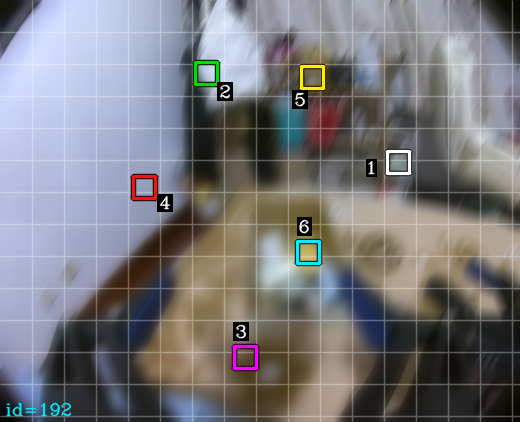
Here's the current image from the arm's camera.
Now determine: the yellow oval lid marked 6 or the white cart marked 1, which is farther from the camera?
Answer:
The white cart
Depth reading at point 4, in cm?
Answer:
102.1 cm
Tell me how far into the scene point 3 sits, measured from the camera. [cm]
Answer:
25.5 cm
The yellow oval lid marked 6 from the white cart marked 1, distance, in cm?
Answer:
102.5 cm
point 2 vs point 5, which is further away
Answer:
Point 5
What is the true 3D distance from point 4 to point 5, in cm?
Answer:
114.9 cm
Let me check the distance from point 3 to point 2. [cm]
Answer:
98.3 cm
